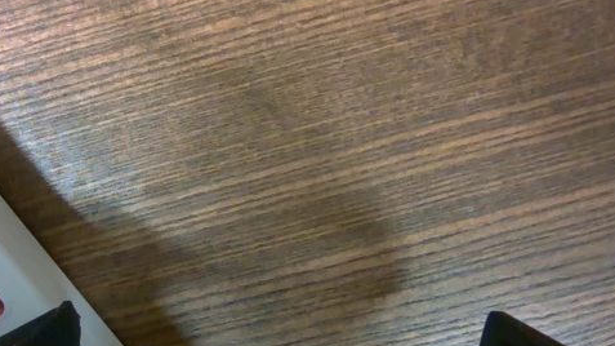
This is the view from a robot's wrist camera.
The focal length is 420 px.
<question>Determine the distance from point [195, 225] to point [359, 23].
A: 5 cm
B: 2 cm
C: 8 cm
D: 3 cm</question>
<answer>C</answer>
<question>depth from camera for point [195, 225]
A: 7 cm
B: 20 cm
C: 4 cm
D: 12 cm</question>
<answer>D</answer>
<question>Range to point [97, 85]?
A: 22 cm
B: 12 cm</question>
<answer>B</answer>
<question>What's the distance from my viewpoint to point [173, 138]?
A: 25 cm
B: 52 cm
C: 12 cm</question>
<answer>C</answer>
<question>How far back from the lens is point [384, 275]?
A: 20 cm
B: 12 cm</question>
<answer>B</answer>
<question>Tell me how far into the scene point [75, 295] sits, measured from the camera.
A: 6 cm
B: 11 cm
C: 3 cm</question>
<answer>B</answer>
<question>What's the z-distance of point [511, 122] from the camera?
A: 19 cm
B: 30 cm
C: 8 cm
D: 13 cm</question>
<answer>D</answer>
<question>what is distance of point [359, 23] to the camera
A: 6 cm
B: 12 cm</question>
<answer>B</answer>
